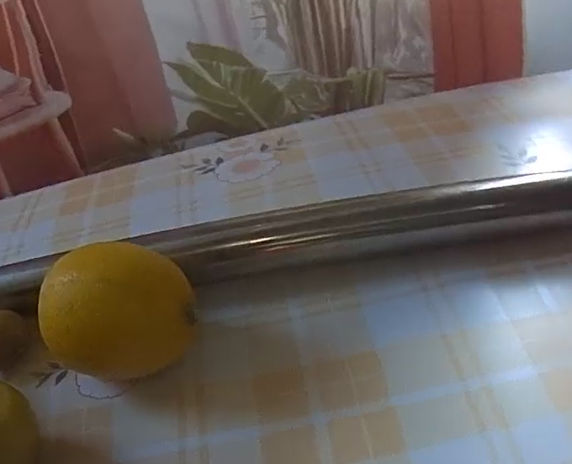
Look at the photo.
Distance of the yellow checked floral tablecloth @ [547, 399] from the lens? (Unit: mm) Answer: 210 mm, roughly.
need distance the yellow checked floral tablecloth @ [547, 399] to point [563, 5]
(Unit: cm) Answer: Straight line: 55.1 cm.
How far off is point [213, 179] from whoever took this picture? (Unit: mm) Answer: Looks like 378 mm.
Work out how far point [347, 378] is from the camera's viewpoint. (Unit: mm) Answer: About 234 mm.
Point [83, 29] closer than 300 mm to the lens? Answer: no
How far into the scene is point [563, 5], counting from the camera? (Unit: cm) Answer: Roughly 61.4 cm.
